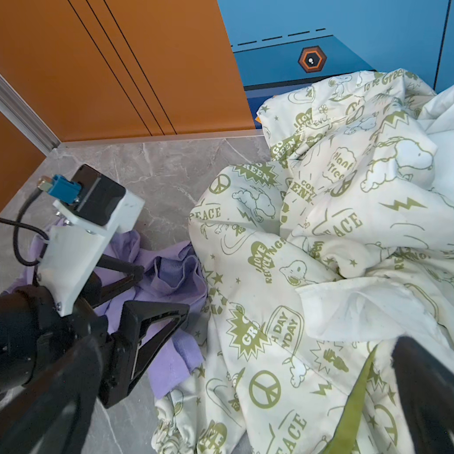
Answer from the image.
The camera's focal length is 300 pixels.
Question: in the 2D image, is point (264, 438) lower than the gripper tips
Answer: yes

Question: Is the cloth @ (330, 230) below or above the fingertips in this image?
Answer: above

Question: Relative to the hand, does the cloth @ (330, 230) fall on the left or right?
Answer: right

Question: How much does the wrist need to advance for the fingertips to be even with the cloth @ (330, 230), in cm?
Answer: 15.6 centimetres

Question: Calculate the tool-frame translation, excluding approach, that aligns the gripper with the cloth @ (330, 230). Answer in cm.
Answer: 7.8 centimetres right, 6.7 centimetres down

